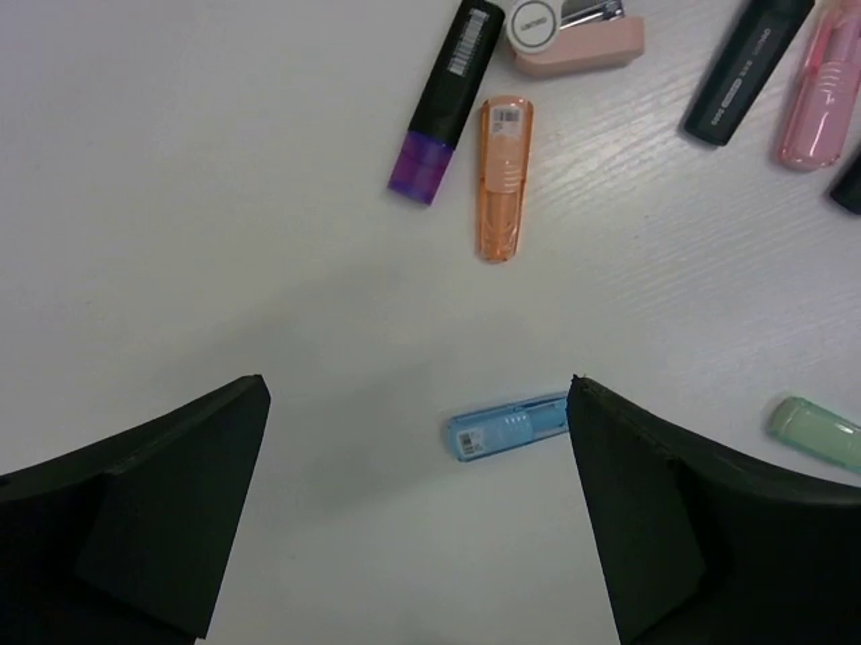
Listing them left to right as the camera sees them, which should I name first, the pink-tipped marker @ (817, 126) or the orange marker @ (506, 114)?
the orange marker
Poking the pink-tipped marker @ (817, 126) so it moves toward the image's vertical centre line: right or left side?
right
